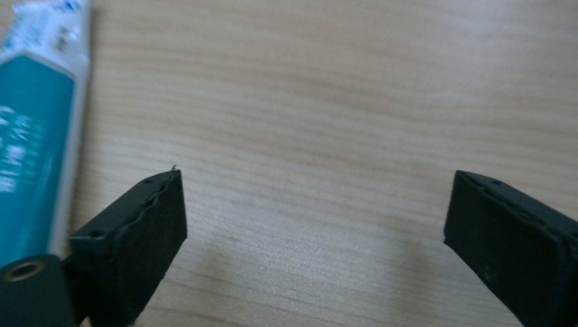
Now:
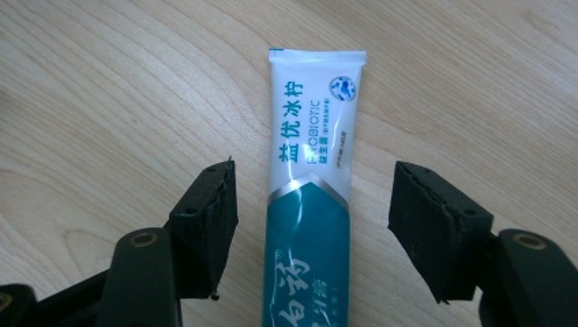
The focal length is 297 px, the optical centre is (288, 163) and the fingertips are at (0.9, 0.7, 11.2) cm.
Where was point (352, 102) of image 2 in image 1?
[77, 15]
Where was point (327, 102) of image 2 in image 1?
[45, 11]
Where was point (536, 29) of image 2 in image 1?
out of view
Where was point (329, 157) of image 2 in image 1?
[43, 41]
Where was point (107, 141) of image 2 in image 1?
out of view
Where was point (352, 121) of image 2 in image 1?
[78, 26]
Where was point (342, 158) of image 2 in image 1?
[69, 47]
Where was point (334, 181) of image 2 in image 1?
[52, 56]
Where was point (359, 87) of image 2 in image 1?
[87, 11]
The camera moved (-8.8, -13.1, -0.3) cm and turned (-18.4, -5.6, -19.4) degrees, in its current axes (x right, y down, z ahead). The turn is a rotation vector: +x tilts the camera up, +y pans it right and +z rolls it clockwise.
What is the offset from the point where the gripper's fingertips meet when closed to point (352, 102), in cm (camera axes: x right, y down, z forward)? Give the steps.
In image 1: (77, 15)
Lens distortion: small
With the camera's turn undone = (77, 15) rotated by (18.4, 5.6, 19.4) degrees = (154, -196)
Disparity in y = -196 - 102 = -298 px
Pixels from centre = -196 - 163 = -359 px
Depth = (focal length · move down - pixels from centre · move ahead) / disparity = (297 · (-13.1) - (-359) · (-0.3)) / (-298) = (-3890.7 - 107.7) / (-298) = -3998.4 / (-298) = 13.4 cm
Right of the camera = (x - centre x) · depth / focal length = (352 - 288) · 13.4 / 297 = 2.9 cm
Down from the camera = (y - centre y) · depth / focal length = (102 - 163) · 13.4 / 297 = -2.8 cm
From the fingertips = (right, down, depth) - fingertips = (2.9, -2.8, 13.4) - (0.9, 0.7, 11.2) = (2.0, -3.5, 2.2) cm
Between the fingers? no
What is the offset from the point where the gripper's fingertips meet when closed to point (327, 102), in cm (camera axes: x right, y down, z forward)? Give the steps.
In image 1: (45, 11)
Lens distortion: small
With the camera's turn undone = (45, 11) rotated by (18.4, 5.6, 19.4) degrees = (119, -214)
Disparity in y = -214 - 102 = -316 px
Pixels from centre = -214 - 163 = -377 px
Depth = (focal length · move down - pixels from centre · move ahead) / disparity = (297 · (-13.1) - (-377) · (-0.3)) / (-316) = (-3890.7 - 113.1) / (-316) = -4003.8 / (-316) = 12.7 cm
Right of the camera = (x - centre x) · depth / focal length = (327 - 288) · 12.7 / 297 = 1.7 cm
Down from the camera = (y - centre y) · depth / focal length = (102 - 163) · 12.7 / 297 = -2.6 cm
From the fingertips = (right, down, depth) - fingertips = (1.7, -2.6, 12.7) - (0.9, 0.7, 11.2) = (0.8, -3.3, 1.5) cm
Between the fingers? no
